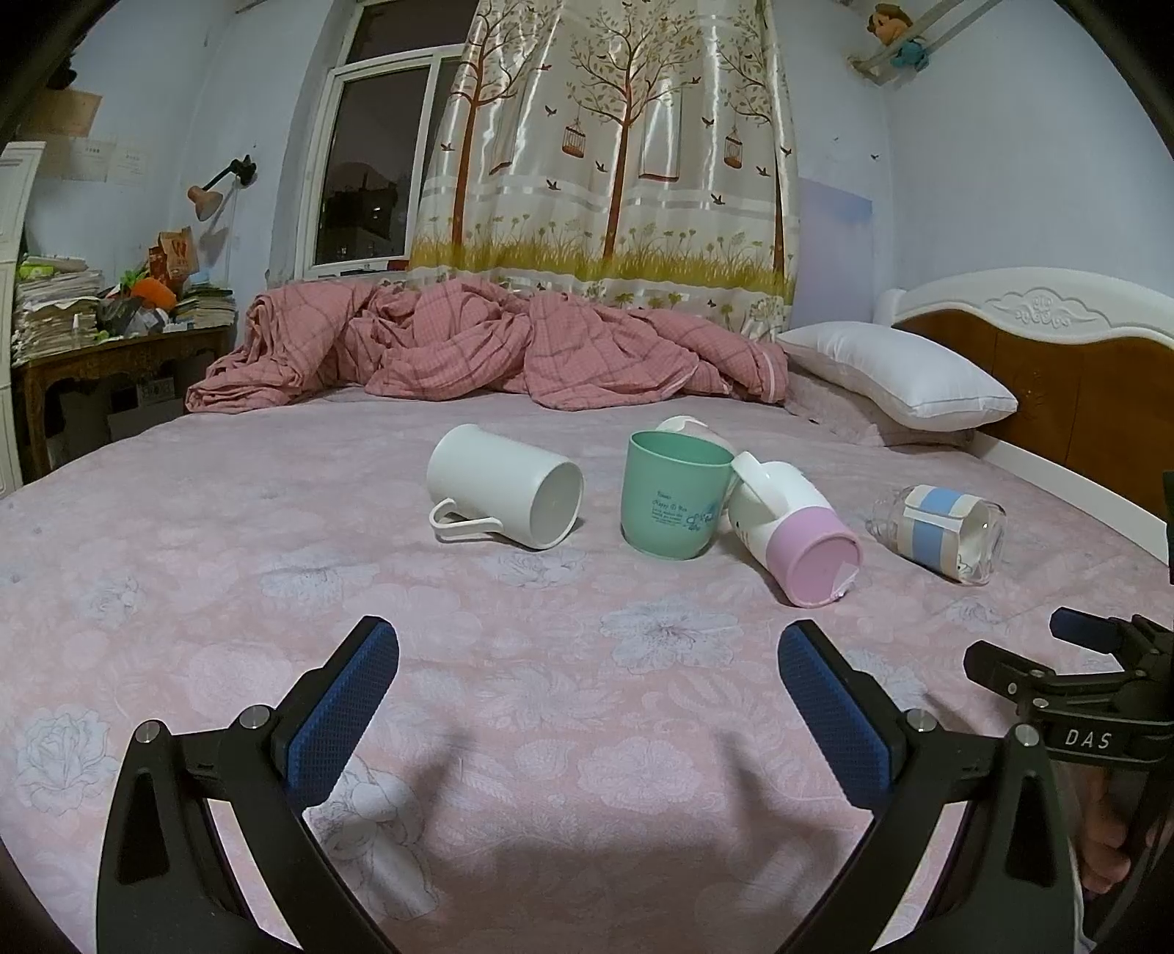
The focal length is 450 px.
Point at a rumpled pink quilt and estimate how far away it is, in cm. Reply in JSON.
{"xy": [485, 353], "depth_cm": 95.6}
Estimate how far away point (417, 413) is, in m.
0.785
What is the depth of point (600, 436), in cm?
71.4
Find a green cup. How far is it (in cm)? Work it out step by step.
Location: (676, 503)
Edge pixels: (622, 487), (724, 502)
Span in pixels = √((724 − 622)² + (502 − 487)²) = 103 px
True span ≈ 8.3 cm
Distance = focal length × true span ÷ span in pixels = 450 × 8.3 ÷ 103 = 36.3 cm
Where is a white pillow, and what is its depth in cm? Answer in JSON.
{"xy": [896, 375], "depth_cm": 74.4}
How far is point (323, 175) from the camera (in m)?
1.199
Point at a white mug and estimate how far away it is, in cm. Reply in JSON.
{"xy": [507, 496], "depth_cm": 32.7}
